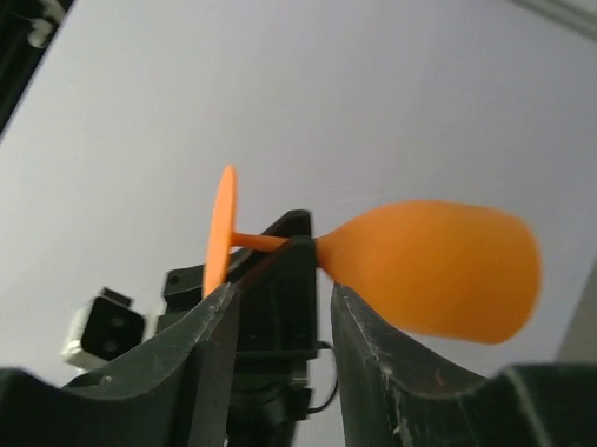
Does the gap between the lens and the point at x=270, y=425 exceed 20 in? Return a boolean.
false
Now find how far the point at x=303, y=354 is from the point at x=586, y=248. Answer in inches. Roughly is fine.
about 26 in
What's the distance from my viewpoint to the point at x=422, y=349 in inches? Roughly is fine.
about 4 in
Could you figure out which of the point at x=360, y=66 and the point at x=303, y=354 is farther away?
the point at x=360, y=66
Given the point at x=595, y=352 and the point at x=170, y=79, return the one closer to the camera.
the point at x=595, y=352
